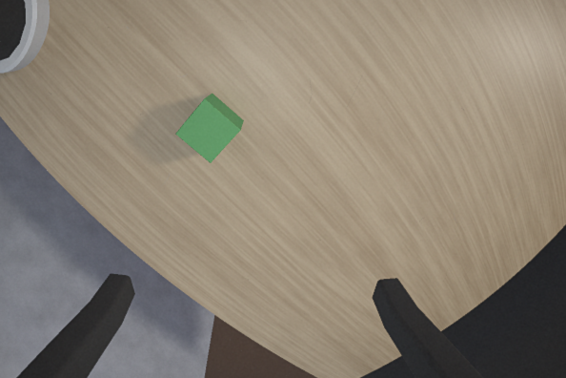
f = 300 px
Input: In end-effector terms, how much left/right and up/down until the tool tip points at the cube at 211,127, in cm?
Output: Translate 2.9 cm left and 3.5 cm up.
Input: Is the point at 82,3 right of the gripper or left of it?
Output: My answer: left.
Input: How far left/right must the TCP travel to sit in line with the point at 434,320, in cm?
Output: That's 22.7 cm right.
